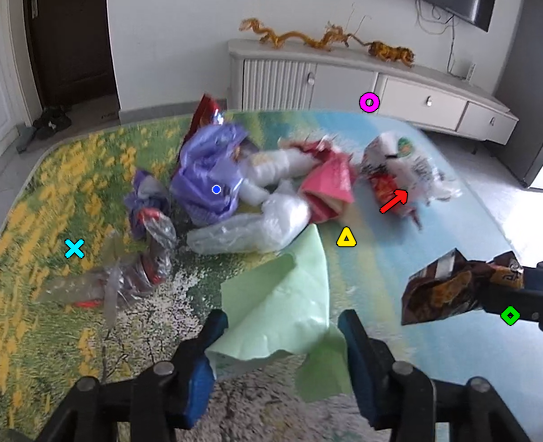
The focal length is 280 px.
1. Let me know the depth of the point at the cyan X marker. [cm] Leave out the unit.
19.6
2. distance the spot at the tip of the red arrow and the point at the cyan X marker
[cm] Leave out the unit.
30.6
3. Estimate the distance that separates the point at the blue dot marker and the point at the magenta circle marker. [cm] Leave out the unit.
120.0
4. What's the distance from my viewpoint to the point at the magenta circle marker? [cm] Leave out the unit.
113.8
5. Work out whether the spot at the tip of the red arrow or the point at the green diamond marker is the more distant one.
spot at the tip of the red arrow
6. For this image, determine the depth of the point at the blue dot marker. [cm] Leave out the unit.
17.8
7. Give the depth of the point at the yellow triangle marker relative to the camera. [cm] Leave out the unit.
22.0
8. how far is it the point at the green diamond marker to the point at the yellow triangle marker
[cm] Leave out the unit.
14.3
